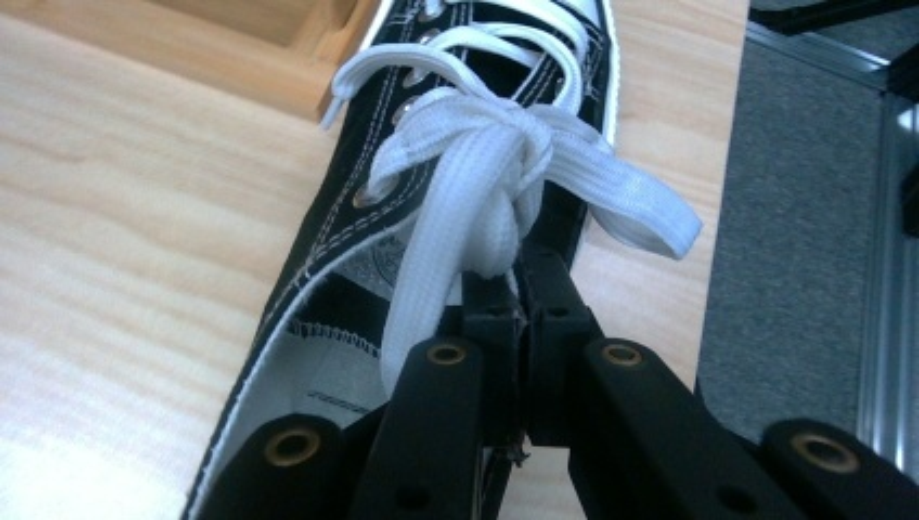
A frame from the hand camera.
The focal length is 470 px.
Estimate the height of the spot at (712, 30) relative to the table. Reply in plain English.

It's 0.0 cm up.

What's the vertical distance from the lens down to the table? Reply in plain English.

The camera is at 15.9 cm.

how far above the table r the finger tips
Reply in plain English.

The tips are 5.1 cm up.

